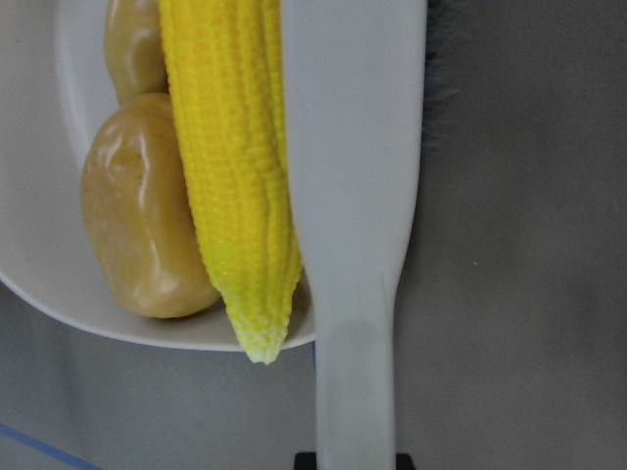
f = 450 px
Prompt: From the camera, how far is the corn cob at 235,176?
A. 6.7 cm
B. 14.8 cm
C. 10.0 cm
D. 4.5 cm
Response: B.

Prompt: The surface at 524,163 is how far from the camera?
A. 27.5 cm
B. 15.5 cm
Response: B.

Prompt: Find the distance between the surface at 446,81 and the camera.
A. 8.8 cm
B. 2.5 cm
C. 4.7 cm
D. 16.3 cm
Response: D.

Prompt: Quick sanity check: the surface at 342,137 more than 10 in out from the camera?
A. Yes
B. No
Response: B.

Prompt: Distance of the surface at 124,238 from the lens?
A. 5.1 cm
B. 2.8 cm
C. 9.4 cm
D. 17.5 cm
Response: D.

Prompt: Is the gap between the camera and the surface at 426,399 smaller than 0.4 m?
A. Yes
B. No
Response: A.

